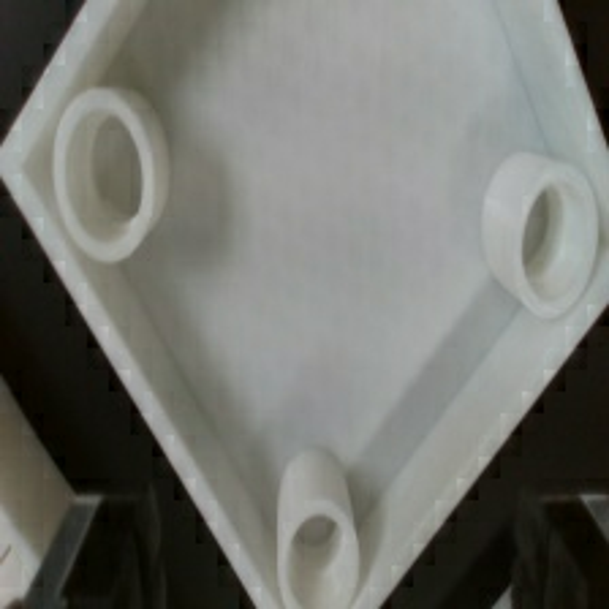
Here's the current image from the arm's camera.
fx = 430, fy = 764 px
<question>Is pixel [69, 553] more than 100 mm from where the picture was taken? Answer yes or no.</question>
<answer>No.</answer>
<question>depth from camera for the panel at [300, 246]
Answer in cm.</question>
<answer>The depth is 17.7 cm.</answer>
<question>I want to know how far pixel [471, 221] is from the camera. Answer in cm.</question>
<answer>It's 18.0 cm away.</answer>
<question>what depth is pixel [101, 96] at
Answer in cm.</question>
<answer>Around 13.9 cm.</answer>
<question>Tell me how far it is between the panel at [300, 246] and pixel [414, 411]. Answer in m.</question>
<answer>I'd say 0.066 m.</answer>
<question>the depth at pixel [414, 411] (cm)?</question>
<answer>Somewhere near 19.0 cm.</answer>
